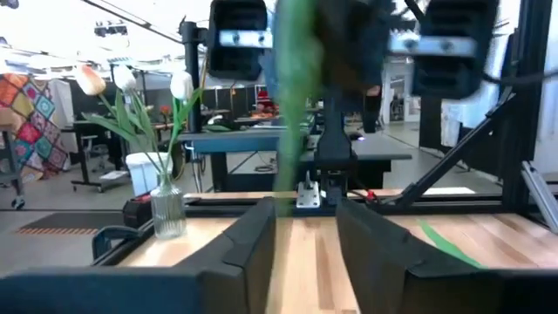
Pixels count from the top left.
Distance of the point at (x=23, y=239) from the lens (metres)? 2.450 metres
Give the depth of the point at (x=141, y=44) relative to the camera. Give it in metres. 4.675 metres
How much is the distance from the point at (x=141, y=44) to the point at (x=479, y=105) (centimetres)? 509.9 centimetres
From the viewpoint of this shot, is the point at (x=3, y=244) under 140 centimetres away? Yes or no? No
